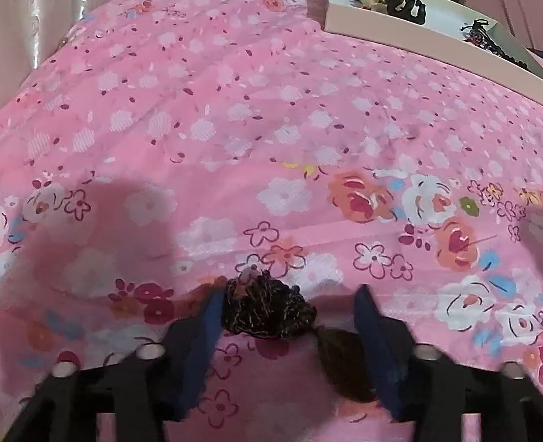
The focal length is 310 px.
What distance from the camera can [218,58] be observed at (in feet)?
0.642

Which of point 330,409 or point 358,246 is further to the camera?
point 358,246

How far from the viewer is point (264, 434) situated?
0.317 ft

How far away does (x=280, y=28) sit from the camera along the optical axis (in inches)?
9.94

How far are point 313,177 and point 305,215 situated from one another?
0.082 ft

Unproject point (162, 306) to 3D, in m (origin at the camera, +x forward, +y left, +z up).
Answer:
(0.122, 0.046, -0.036)

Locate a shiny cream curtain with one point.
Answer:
(13,0)

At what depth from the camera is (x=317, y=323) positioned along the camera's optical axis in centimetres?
12.2

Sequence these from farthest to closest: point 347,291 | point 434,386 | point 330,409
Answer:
point 347,291 > point 330,409 > point 434,386

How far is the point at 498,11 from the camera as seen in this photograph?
2.246ft

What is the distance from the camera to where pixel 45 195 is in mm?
142

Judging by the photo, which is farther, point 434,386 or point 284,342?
point 284,342

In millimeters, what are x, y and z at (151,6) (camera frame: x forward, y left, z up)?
(290, 152, 261)

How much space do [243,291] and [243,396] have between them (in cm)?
4.3

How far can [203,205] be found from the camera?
0.492 feet

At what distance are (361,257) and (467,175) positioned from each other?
0.348 ft

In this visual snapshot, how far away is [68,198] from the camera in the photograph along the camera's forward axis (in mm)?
118

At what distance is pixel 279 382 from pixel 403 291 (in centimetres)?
6.9
